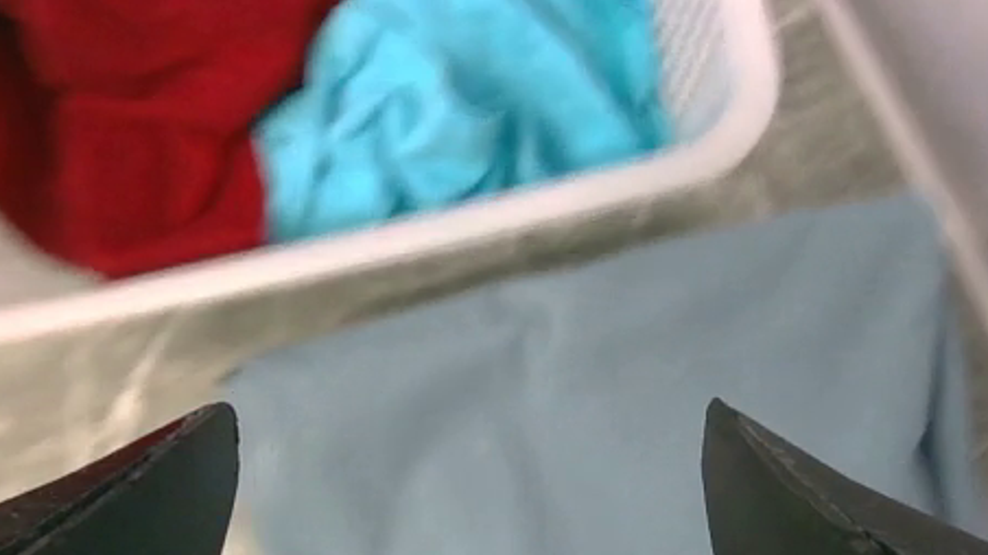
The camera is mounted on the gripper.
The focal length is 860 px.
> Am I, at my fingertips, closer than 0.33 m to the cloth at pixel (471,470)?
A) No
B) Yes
B
